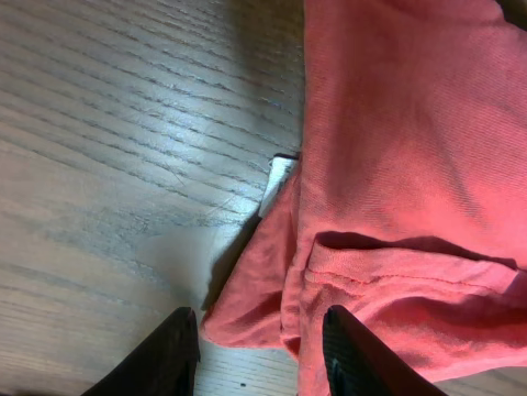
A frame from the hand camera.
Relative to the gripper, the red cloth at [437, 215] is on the right.
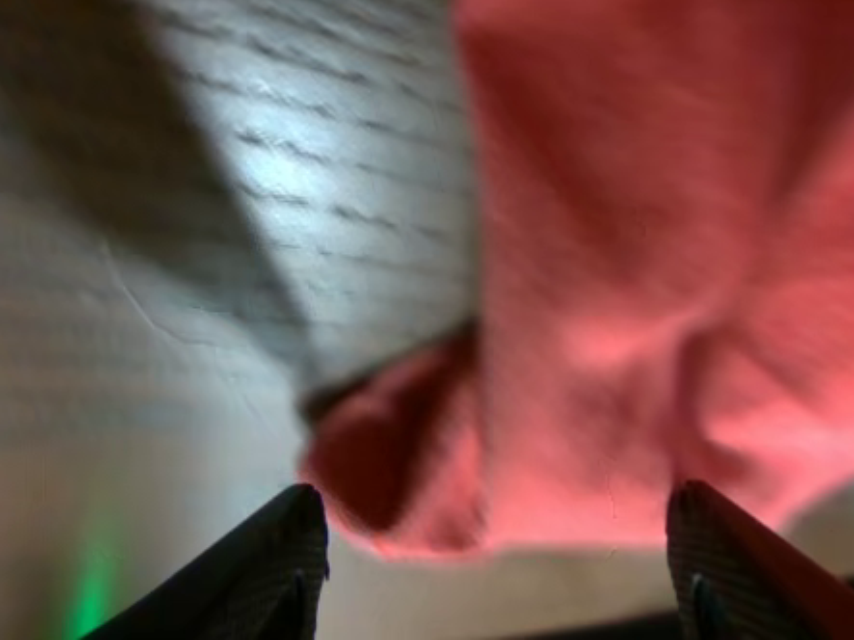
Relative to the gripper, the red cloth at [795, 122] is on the right.
